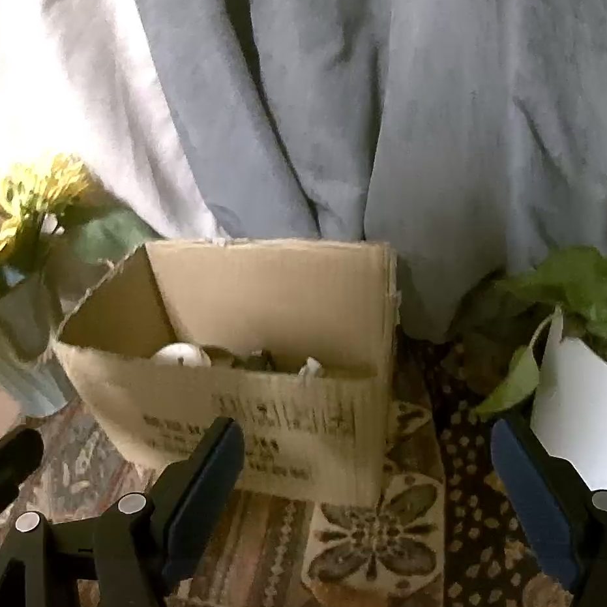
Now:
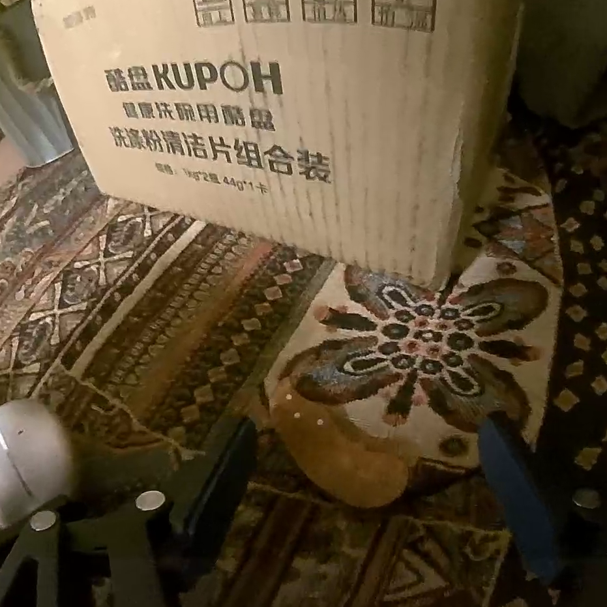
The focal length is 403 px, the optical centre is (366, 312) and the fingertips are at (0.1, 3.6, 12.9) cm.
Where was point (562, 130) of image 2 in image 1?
[436, 349]
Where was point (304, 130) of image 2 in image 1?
[292, 462]
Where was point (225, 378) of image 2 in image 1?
[279, 580]
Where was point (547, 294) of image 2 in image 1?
[436, 489]
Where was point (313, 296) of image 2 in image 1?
[308, 525]
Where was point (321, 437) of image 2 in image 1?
[339, 596]
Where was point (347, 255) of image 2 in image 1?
[321, 500]
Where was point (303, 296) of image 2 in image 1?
[303, 527]
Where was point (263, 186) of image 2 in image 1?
[267, 477]
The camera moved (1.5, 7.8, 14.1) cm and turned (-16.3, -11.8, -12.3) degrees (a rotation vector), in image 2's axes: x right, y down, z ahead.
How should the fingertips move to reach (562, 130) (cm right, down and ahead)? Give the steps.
Match in image 1: (436, 349)
Lens distortion: too large to triangulate
Estimated depth ≈ 24.4 cm
Right of the camera ≈ 14.2 cm
Down from the camera ≈ -13.2 cm
From the fingertips = (right, down, depth) - fingertips = (14.2, -13.2, 24.4) - (0.1, 3.6, 12.9) = (14.1, -16.8, 11.5) cm
Would the fingertips close on that exact spot? no
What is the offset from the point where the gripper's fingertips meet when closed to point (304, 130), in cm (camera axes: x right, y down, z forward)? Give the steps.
Match in image 1: (292, 462)
Lens distortion: too large to triangulate
Estimated depth ≈ 12.4 cm
Right of the camera ≈ -2.1 cm
Down from the camera ≈ -6.1 cm
From the fingertips = (right, down, depth) - fingertips = (-2.1, -6.1, 12.4) - (0.1, 3.6, 12.9) = (-2.2, -9.7, -0.5) cm
Would the fingertips close on that exact spot? no
